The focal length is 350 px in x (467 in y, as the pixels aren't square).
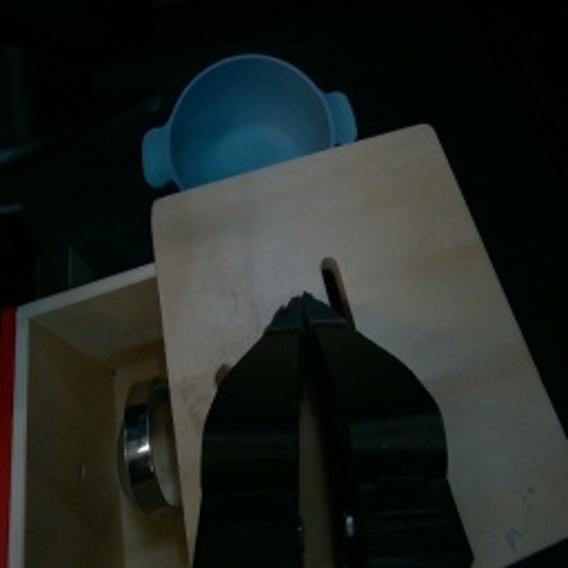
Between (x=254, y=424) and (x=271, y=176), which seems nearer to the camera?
(x=254, y=424)

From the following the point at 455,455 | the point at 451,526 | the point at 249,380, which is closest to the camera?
the point at 451,526

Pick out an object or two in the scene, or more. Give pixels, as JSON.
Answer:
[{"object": "blue-grey bowl", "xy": [245, 123]}]

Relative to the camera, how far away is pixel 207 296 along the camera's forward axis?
0.464 ft

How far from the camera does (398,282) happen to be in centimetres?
14.6

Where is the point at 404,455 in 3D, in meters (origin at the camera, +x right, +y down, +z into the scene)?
(0.025, 0.026, 0.070)

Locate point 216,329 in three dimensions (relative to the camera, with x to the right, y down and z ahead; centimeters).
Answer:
(-2.6, 1.3, 13.8)

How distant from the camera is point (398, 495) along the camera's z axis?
0.226 ft

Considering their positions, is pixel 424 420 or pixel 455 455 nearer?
pixel 424 420

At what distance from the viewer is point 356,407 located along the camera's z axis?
75mm

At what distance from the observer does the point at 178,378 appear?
0.132 meters

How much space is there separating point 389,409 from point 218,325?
0.081m

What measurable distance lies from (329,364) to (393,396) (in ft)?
0.066

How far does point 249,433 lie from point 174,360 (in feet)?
0.236

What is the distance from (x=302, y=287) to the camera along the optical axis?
14.4 centimetres

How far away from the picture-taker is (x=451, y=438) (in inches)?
5.06

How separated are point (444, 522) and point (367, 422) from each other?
1.9 cm

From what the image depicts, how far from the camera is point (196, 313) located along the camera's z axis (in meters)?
0.139
